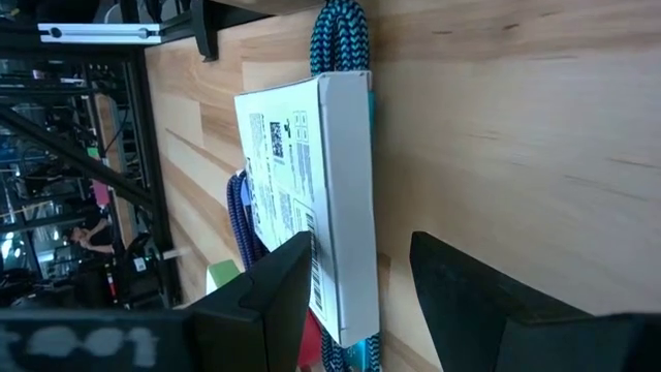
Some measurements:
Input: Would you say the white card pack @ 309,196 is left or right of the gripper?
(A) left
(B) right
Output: (A) left
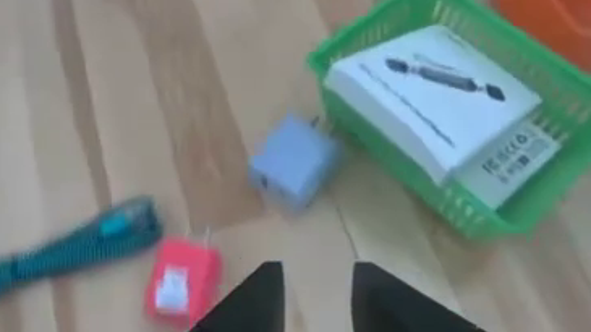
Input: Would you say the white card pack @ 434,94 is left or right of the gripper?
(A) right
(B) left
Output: (A) right
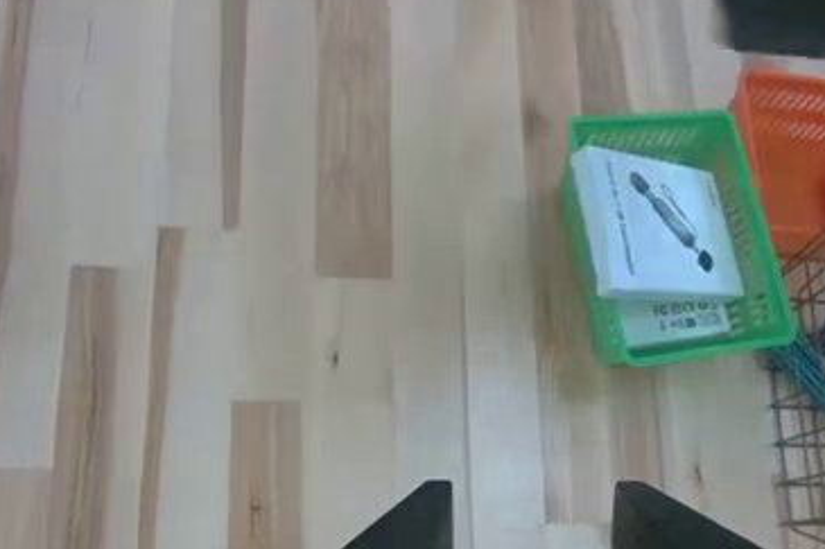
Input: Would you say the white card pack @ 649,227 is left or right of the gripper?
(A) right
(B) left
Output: (A) right
